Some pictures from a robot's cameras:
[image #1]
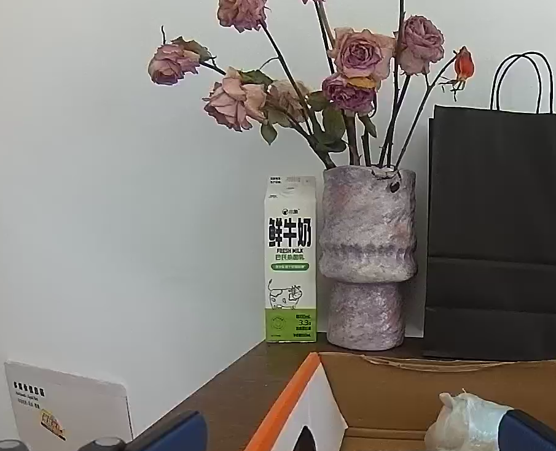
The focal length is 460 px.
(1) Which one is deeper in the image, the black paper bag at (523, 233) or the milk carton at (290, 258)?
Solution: the milk carton
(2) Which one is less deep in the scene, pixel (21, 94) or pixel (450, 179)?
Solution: pixel (450, 179)
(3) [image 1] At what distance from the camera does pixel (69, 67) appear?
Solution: about 917 millimeters
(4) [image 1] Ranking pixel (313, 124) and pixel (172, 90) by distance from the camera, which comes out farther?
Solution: pixel (172, 90)
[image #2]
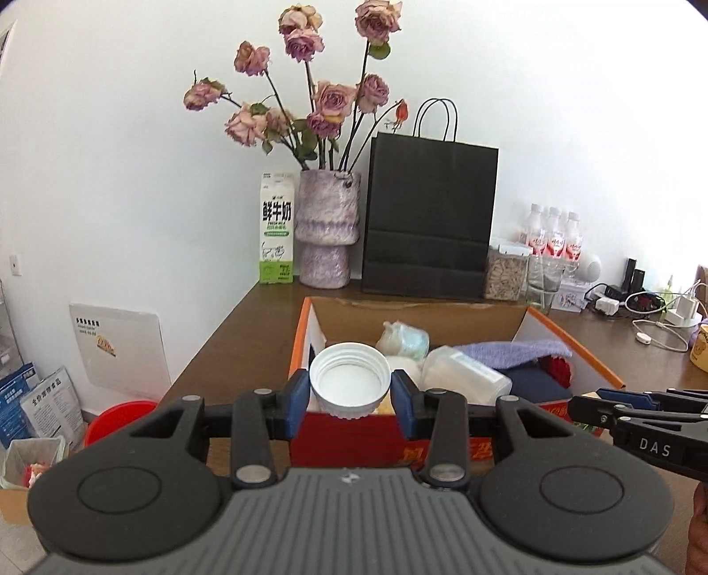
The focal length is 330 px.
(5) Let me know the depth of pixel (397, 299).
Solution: about 683 millimeters
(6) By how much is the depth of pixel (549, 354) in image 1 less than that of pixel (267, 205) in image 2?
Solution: 153 millimeters
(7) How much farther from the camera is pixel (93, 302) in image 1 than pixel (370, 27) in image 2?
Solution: 524 millimeters
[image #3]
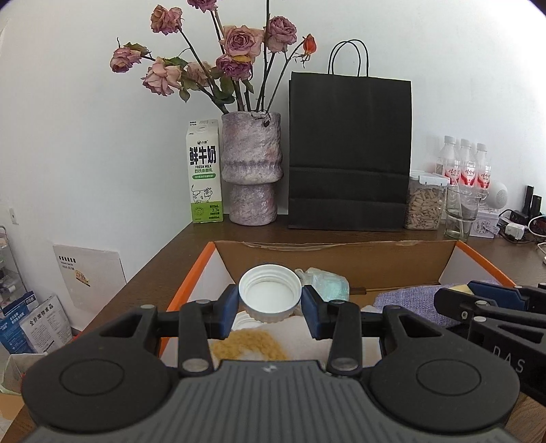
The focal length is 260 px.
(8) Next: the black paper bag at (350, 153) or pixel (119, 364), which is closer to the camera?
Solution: pixel (119, 364)
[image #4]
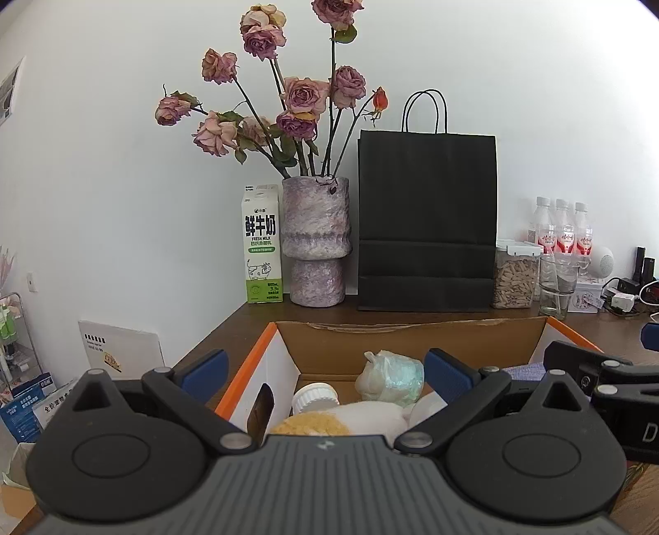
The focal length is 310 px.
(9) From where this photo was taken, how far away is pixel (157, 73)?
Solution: about 626 millimeters
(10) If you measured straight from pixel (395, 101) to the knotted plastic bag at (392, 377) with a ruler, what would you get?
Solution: about 574 millimeters
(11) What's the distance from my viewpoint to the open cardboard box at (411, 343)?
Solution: about 326 millimeters
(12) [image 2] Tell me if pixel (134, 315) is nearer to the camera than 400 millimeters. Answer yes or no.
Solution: no
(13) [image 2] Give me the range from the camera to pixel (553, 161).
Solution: about 693 millimeters
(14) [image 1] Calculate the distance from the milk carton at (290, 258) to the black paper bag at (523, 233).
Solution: about 319 millimeters
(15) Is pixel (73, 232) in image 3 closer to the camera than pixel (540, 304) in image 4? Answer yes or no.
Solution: no
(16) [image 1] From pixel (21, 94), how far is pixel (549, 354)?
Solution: about 1205 millimeters
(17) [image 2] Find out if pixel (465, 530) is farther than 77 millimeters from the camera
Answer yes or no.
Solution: no
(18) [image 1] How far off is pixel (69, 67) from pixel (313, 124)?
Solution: about 646 millimeters
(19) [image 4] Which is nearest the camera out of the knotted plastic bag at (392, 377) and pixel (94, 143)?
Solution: the knotted plastic bag at (392, 377)
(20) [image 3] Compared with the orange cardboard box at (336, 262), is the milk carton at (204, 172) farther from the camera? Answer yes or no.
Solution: yes
